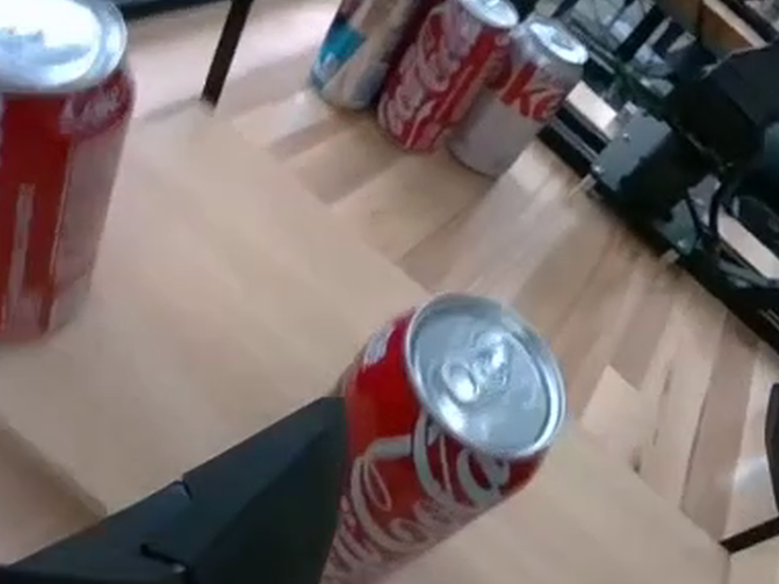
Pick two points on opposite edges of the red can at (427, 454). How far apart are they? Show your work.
Real size ≈ 6.0 cm
Opposite edges: (359, 351), (471, 521)
Apparent size = √((471 - 359)² + (521 - 351)²) = 204 px
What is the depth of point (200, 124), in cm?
36.5
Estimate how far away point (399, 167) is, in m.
0.52
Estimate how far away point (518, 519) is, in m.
0.33
